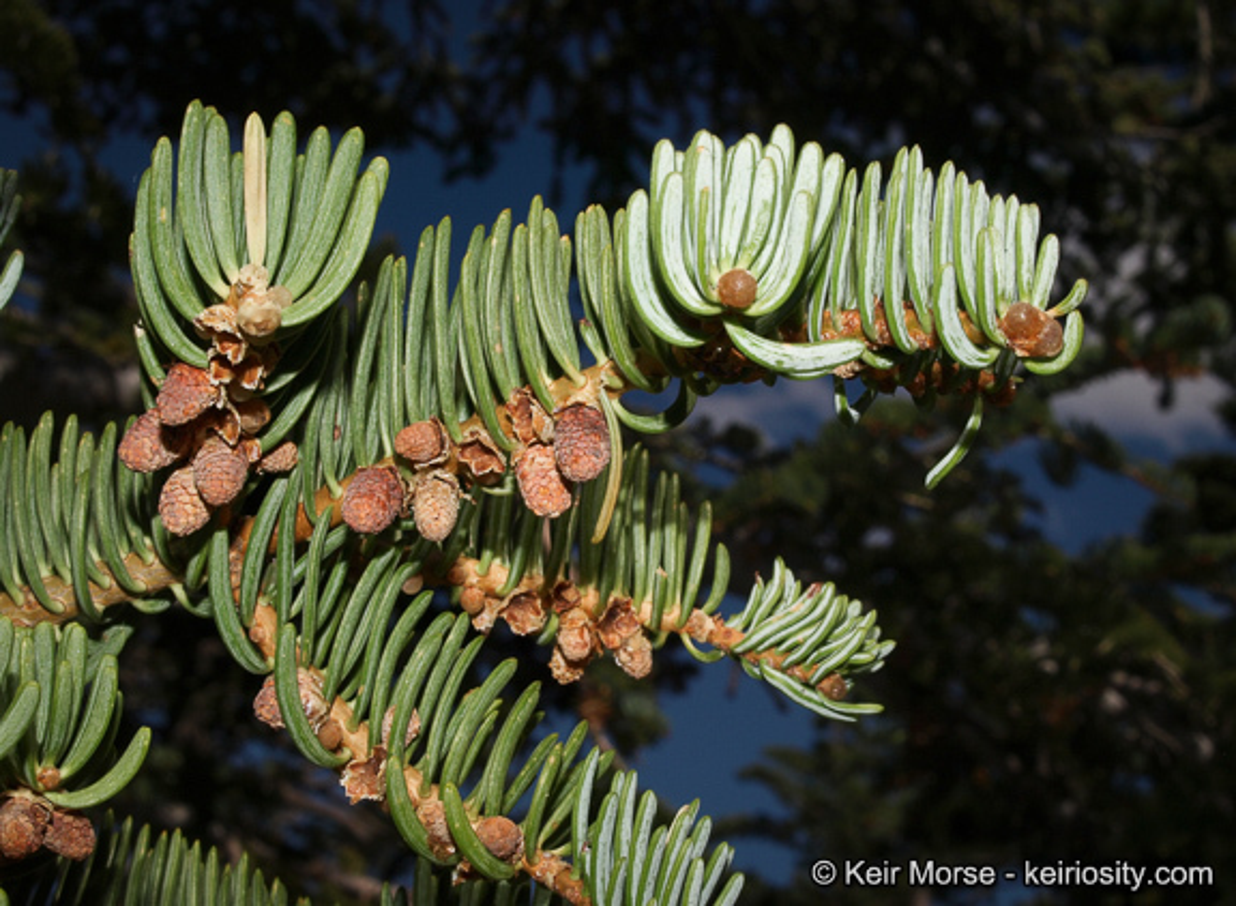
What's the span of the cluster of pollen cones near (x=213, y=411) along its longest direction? approximately 4.0 centimeters
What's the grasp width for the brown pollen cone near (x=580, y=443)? approximately 0.8 centimeters
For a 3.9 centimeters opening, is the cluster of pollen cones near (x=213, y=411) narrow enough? yep
